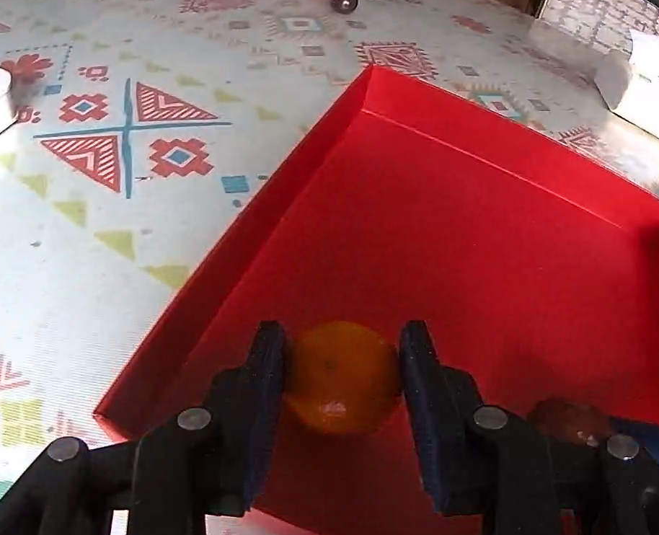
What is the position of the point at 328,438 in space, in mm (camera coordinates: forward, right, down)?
(137, -1, 56)

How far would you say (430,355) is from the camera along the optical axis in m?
0.103

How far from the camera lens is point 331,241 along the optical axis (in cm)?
19.1

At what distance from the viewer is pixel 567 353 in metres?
0.178

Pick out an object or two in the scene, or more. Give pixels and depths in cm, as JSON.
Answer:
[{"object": "tissue pack", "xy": [657, 86], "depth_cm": 34.6}, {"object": "date", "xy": [570, 421], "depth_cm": 12.9}, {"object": "red tray", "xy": [491, 194], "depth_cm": 23.7}]

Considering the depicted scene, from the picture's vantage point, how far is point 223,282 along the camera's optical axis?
0.498 ft

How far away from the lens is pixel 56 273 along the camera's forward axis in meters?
0.154

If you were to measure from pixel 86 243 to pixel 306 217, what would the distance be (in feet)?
0.321

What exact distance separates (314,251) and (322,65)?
0.181 m

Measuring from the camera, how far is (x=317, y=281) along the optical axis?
17.6cm

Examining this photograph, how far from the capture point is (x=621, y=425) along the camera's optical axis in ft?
0.409

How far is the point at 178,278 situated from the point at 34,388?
0.234 feet

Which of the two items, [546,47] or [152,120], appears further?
[546,47]

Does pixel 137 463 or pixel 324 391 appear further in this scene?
pixel 324 391

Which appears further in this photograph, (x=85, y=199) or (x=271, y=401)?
(x=85, y=199)

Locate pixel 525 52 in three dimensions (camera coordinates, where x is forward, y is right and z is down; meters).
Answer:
(0.436, 0.229, -0.245)

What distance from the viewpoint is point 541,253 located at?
215mm

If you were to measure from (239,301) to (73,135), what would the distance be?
0.454ft
